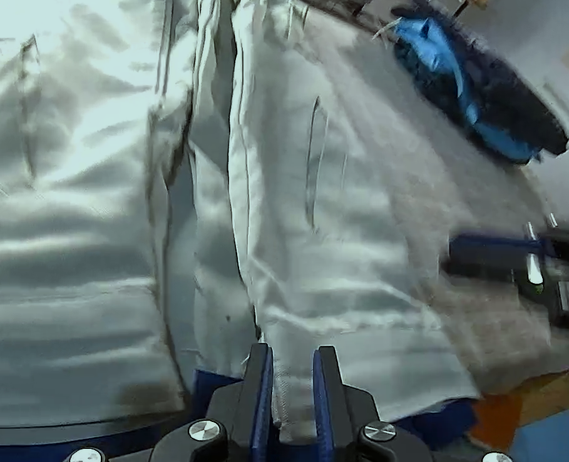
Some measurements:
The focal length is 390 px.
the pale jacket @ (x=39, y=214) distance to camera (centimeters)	13.6
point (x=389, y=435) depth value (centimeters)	7.4
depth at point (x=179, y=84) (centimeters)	24.4
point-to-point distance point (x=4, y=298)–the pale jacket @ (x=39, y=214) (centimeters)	4.0
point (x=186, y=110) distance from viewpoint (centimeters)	23.0
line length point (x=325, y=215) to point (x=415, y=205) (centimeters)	15.1
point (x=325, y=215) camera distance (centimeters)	23.8
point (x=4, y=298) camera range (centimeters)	11.0
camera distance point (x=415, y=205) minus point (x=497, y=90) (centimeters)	-12.4
